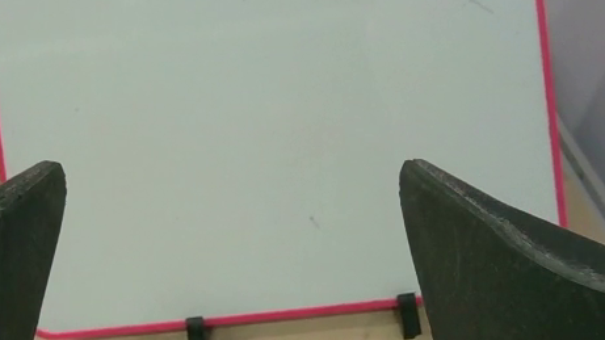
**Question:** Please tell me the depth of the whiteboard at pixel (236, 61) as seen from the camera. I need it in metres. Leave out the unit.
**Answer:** 0.416

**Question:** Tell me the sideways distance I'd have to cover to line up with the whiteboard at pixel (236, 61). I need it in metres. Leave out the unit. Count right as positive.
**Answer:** 0.001

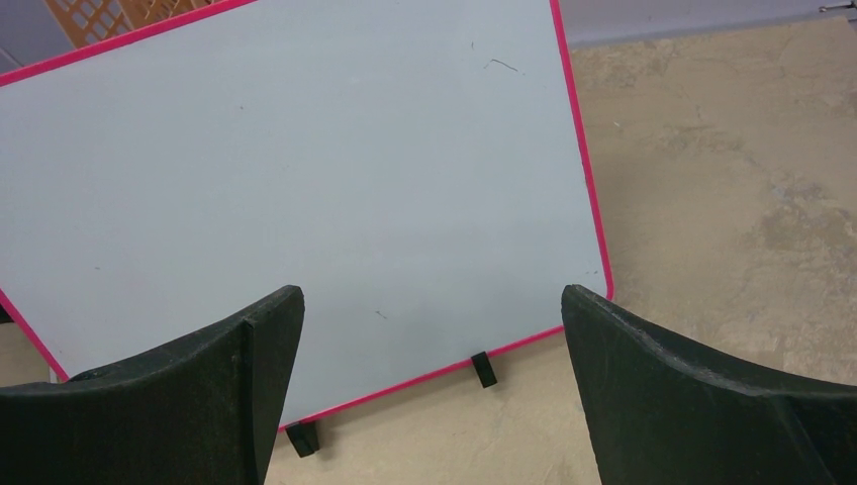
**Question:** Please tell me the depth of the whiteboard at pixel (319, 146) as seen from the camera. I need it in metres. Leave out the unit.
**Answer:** 0.289

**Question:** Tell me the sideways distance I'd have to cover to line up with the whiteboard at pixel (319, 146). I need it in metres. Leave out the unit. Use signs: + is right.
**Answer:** -0.075

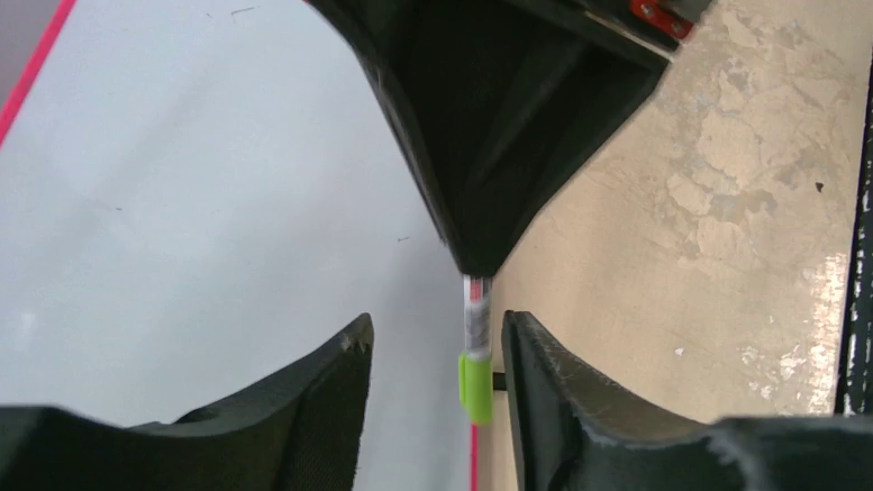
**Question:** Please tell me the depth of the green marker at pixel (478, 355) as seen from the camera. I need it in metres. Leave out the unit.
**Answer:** 0.183

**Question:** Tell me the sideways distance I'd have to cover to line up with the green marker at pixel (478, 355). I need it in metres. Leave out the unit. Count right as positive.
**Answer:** 0.009

